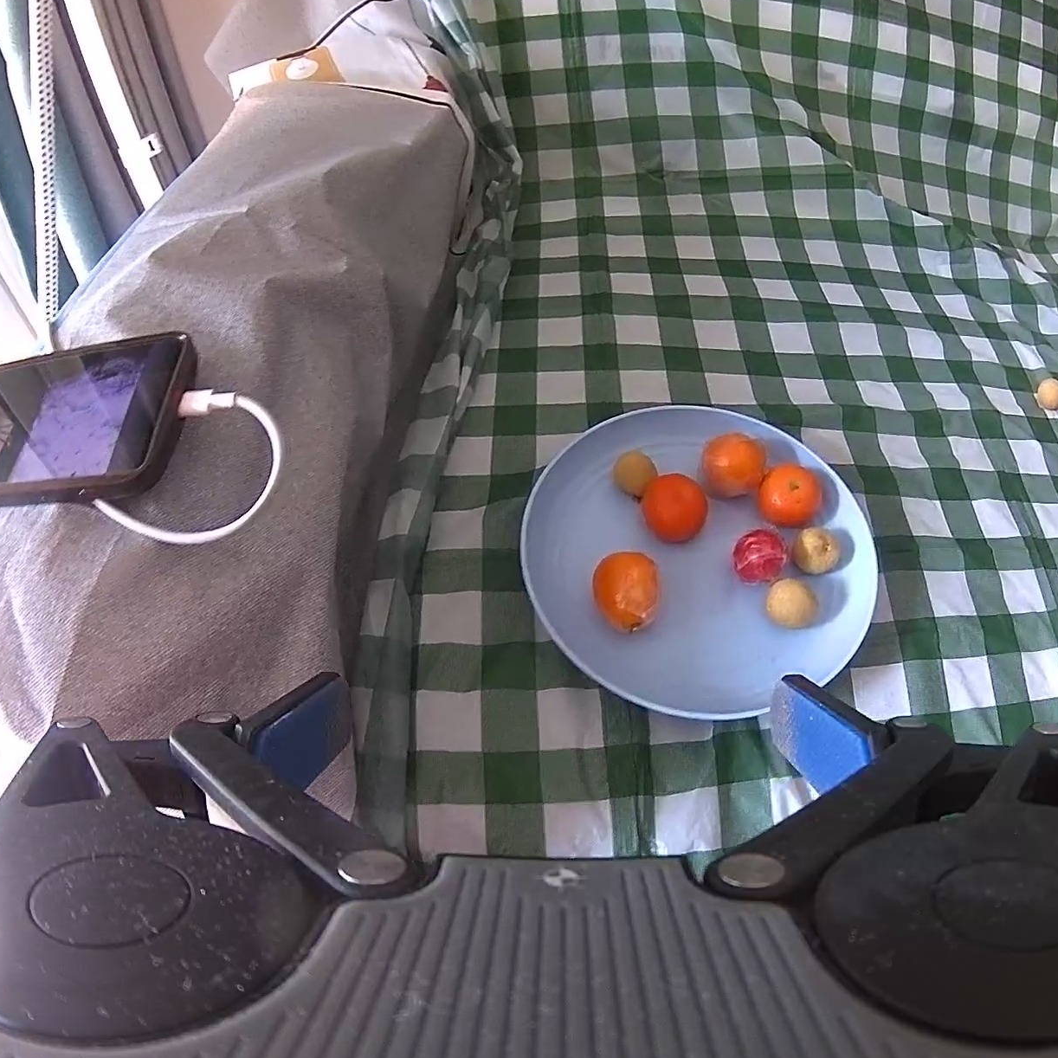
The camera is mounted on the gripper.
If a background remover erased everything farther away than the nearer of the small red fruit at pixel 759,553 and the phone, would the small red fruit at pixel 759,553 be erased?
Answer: yes
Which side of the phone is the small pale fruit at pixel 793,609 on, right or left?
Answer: right
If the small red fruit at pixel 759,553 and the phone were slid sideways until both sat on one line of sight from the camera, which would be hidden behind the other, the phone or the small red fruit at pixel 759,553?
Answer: the small red fruit
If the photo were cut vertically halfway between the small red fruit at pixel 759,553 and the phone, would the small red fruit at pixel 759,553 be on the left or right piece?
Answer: right
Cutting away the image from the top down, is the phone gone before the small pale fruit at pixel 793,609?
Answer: yes
